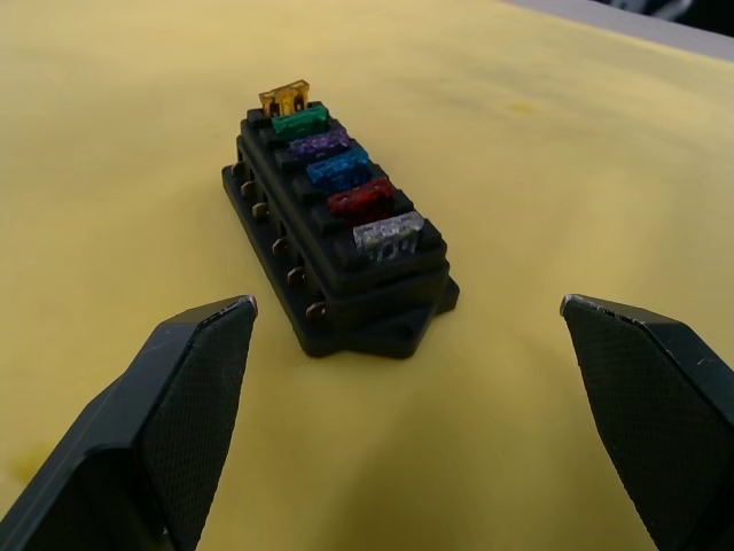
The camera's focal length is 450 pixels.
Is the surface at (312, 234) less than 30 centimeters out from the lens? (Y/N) Y
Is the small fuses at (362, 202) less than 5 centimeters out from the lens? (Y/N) N
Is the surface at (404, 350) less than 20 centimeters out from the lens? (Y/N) Y
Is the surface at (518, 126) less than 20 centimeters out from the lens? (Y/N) N
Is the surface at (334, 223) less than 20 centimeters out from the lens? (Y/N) Y
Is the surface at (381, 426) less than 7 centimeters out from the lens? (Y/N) N
